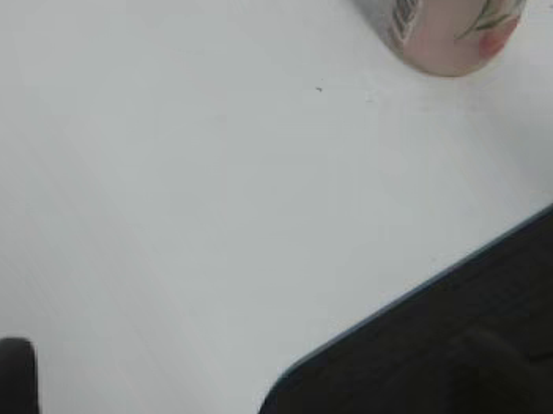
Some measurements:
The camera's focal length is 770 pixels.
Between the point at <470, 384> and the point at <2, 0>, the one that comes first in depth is the point at <470, 384>.
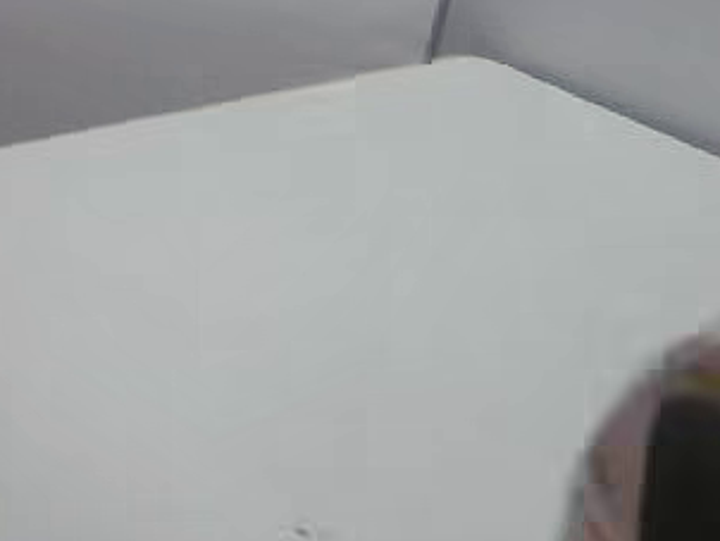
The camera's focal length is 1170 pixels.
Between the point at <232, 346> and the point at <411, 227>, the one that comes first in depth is the point at <232, 346>.
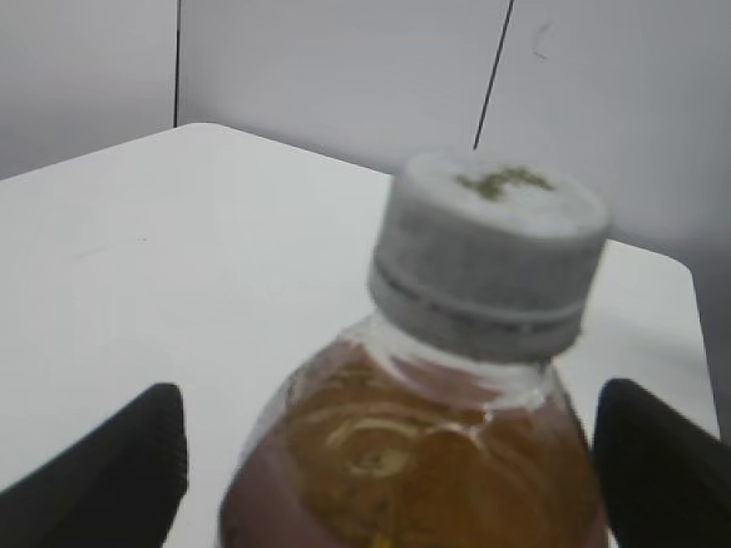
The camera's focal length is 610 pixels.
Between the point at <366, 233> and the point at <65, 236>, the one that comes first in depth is the point at <65, 236>.
